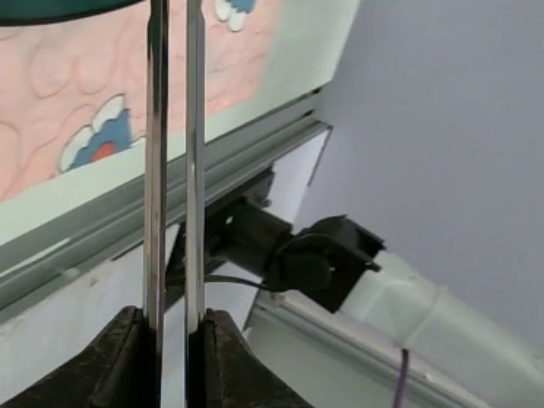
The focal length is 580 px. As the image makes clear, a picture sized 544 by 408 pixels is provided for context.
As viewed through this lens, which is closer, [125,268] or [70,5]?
[70,5]

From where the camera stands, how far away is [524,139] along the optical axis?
0.737m

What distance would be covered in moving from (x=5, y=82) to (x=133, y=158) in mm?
136

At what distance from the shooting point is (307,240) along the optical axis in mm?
525

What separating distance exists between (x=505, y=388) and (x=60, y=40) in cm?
44.1

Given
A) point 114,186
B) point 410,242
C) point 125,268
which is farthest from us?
point 410,242

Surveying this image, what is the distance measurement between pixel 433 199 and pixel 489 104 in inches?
5.35

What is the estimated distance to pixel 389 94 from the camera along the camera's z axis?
0.776 m

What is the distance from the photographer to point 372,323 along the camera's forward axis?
525 mm

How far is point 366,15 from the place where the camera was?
0.755m

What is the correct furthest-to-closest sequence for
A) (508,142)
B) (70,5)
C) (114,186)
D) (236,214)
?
(508,142) > (236,214) > (114,186) > (70,5)

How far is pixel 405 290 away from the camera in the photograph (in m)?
0.514

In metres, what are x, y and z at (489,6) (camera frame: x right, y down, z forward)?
(0.243, -0.221, 0.707)

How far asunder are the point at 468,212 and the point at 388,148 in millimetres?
133

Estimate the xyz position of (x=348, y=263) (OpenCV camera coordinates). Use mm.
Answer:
(66, 54, 516)

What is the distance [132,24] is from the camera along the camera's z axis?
0.305 meters

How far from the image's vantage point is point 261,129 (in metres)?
0.592

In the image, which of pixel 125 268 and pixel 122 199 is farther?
pixel 125 268

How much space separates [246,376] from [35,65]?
8.18 inches

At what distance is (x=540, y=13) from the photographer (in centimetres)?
69.1

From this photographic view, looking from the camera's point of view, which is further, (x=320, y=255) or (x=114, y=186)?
(x=320, y=255)

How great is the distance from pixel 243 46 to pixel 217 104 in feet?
0.156

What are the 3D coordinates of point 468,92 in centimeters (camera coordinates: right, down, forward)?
(23.5, -13.2, 74.3)
